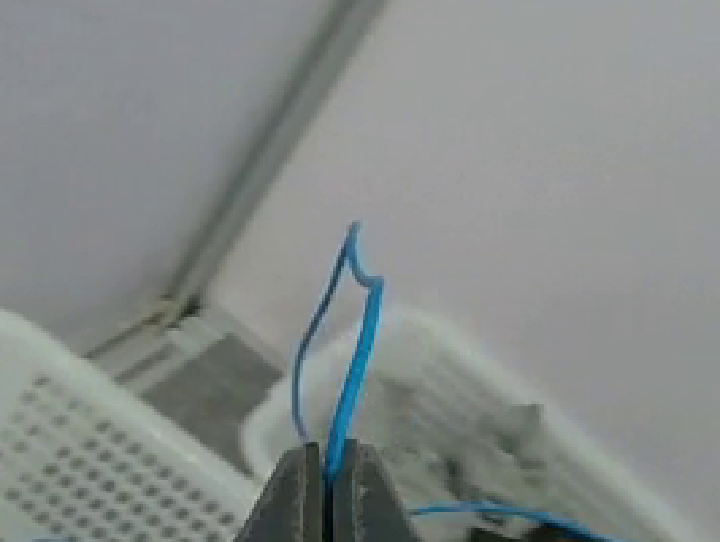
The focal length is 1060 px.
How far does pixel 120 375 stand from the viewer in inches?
30.13

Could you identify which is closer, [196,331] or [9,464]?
[9,464]

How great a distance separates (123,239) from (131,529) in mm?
219

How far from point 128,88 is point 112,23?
2.39 inches

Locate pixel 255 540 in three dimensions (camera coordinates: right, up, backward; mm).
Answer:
(-11, -27, -105)

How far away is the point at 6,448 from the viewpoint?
57.6 centimetres

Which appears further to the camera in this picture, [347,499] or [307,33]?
[307,33]

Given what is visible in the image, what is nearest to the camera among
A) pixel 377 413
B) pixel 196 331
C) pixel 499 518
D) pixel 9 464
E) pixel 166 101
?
pixel 9 464

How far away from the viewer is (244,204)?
0.822 meters

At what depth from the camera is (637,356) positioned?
2.450 feet

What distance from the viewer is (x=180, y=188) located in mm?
738

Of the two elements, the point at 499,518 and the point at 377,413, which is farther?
the point at 377,413

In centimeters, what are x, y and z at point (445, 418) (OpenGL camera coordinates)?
(6.2, -10.9, -77.5)

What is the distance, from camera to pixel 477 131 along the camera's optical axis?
746 millimetres

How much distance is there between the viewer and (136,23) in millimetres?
542

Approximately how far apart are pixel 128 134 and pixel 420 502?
0.949ft

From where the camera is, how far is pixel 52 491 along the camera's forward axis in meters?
0.576

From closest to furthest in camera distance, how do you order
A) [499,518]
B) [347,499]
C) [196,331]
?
[347,499]
[499,518]
[196,331]

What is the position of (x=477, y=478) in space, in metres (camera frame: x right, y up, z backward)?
(0.080, -0.143, -0.722)

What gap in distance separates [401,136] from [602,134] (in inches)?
5.64

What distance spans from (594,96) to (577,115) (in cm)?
1.6

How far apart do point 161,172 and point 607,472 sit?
0.382 metres

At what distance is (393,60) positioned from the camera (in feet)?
2.479
